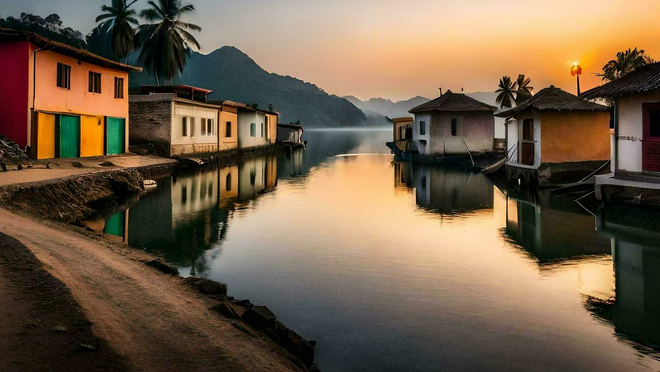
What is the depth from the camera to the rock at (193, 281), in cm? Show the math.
Edges: (184, 278), (204, 280)
Physical size across the line of sight ≈ 33.4 cm
Size in the image = √((204 − 184)² + (280 − 278)²) = 20 px
Focal length ≈ 430 px
Distance from the camera = focal length × physical size ÷ size in the image = 430 × 33.4 ÷ 20 = 718.1 cm
